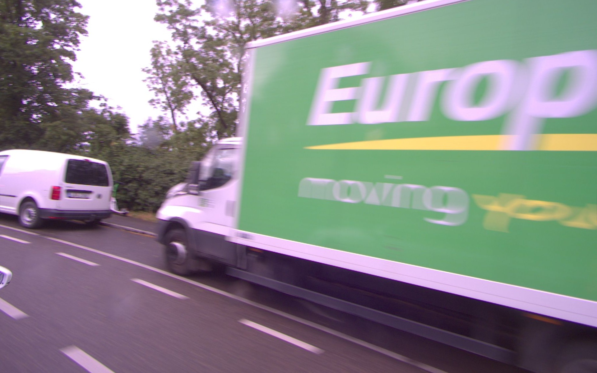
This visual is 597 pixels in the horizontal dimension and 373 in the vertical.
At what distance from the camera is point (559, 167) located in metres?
2.26

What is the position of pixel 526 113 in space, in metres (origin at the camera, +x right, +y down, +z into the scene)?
(1.76, -0.61, 2.39)

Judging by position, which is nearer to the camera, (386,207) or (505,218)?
(505,218)

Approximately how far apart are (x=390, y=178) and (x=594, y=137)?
1.45 metres

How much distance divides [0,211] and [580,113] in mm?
10558

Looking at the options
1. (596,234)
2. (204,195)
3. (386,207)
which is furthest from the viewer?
(204,195)

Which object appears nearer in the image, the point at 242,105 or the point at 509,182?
the point at 509,182

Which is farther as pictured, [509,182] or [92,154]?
[92,154]

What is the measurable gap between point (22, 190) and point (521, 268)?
9438 millimetres

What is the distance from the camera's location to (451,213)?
8.62 ft

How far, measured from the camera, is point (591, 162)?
216cm

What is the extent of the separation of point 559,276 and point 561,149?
0.89 m

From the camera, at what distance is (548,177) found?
7.53 feet

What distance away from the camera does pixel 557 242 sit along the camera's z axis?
2238mm

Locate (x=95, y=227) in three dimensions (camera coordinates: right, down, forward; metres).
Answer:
(-5.77, 0.90, 8.67)

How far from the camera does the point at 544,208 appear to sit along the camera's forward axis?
230cm

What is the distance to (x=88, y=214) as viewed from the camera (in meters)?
7.63

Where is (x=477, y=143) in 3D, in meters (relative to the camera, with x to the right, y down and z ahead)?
(1.49, -0.41, 2.58)

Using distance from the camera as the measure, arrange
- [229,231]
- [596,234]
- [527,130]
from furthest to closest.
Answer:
[229,231], [527,130], [596,234]

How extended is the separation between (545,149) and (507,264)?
2.92 ft

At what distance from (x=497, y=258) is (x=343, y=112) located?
74.5 inches

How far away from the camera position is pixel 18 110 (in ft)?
53.1

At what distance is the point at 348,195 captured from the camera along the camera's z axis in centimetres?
312
